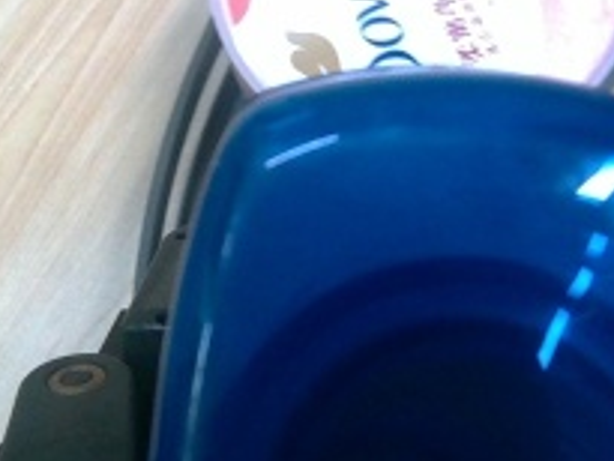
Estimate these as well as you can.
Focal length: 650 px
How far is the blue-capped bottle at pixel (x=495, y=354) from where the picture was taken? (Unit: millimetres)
about 72mm
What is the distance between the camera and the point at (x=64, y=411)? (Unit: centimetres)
about 6.7cm
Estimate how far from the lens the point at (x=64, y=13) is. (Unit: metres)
about 0.230m
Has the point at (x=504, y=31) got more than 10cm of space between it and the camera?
yes
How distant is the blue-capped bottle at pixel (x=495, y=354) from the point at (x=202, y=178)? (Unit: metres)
about 0.147m
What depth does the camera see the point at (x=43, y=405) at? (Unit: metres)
about 0.068m
